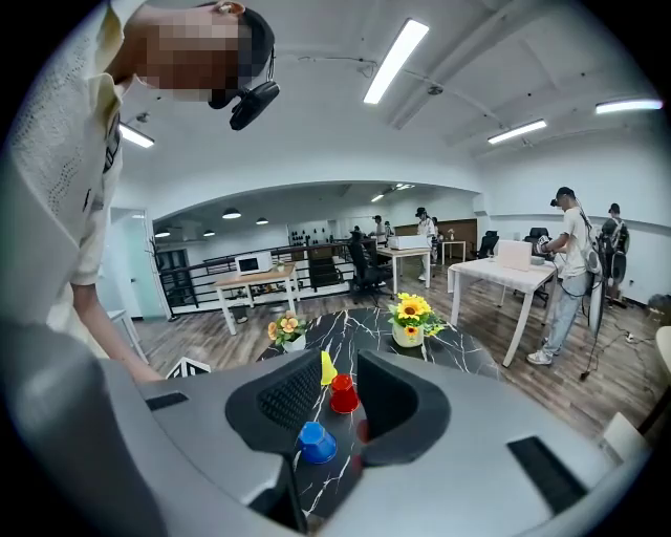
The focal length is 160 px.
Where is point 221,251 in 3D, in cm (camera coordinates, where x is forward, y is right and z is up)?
(441.9, -379.0, 66.9)

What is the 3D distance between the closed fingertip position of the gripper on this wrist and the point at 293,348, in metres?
0.481

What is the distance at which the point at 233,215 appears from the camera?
12.385 feet

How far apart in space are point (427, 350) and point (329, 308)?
215.6 cm

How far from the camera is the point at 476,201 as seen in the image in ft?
11.969

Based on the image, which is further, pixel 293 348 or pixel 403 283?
pixel 403 283

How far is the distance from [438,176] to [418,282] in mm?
2655

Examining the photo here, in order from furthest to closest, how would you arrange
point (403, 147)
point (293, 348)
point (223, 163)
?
1. point (403, 147)
2. point (223, 163)
3. point (293, 348)

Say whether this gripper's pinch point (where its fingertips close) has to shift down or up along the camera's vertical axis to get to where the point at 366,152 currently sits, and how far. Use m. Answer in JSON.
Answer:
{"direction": "up", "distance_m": 2.480}

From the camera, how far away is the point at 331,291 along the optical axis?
3.206m

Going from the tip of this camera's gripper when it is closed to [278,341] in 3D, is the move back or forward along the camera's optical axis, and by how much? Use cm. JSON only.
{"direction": "forward", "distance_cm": 37.3}

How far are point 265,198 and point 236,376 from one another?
5.390m

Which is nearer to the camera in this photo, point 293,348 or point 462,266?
point 293,348

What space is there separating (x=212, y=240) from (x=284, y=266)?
3.911m

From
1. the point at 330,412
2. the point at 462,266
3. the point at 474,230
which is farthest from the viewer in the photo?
the point at 474,230

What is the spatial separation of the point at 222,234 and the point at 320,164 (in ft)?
12.640

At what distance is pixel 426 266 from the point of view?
2939mm

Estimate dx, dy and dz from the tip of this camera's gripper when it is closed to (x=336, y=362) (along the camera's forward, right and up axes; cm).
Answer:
(37.5, -0.2, -24.7)

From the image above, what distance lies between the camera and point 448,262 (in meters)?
4.625

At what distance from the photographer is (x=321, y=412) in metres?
0.309

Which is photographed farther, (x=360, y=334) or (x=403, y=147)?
(x=403, y=147)

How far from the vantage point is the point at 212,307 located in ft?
8.840

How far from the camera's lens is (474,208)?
3773 mm

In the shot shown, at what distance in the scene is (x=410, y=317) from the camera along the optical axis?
1.489 ft

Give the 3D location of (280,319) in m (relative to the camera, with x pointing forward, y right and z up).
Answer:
(0.513, -0.200, -0.164)

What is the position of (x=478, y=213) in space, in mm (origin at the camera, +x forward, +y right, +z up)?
(3719, 4264, 1782)

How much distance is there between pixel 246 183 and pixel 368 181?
2362mm
